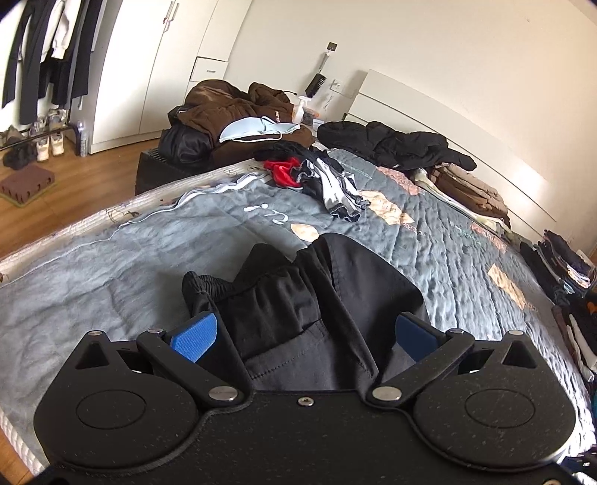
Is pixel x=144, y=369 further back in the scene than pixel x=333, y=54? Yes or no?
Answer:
no
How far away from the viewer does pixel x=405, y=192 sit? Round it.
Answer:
~110 centimeters
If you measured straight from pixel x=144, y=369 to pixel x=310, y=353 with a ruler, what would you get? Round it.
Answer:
~19 centimeters
